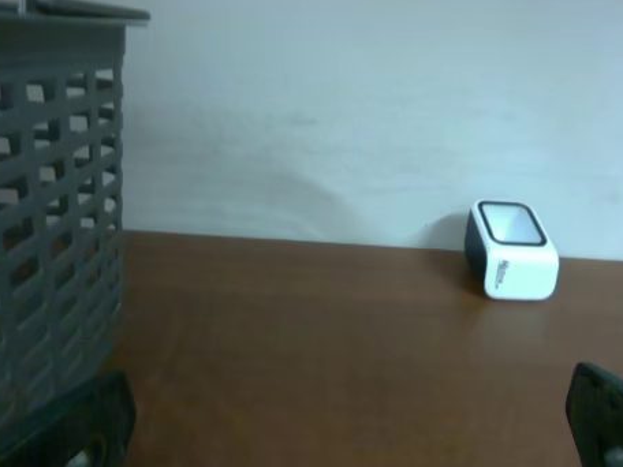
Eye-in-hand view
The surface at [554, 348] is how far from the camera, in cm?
43.3 centimetres
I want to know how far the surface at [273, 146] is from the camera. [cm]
60.8 centimetres
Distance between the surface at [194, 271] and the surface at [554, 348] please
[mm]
419 millimetres
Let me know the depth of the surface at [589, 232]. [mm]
624 millimetres
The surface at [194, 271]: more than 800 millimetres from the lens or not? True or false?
false
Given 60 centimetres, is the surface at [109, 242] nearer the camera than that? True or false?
true
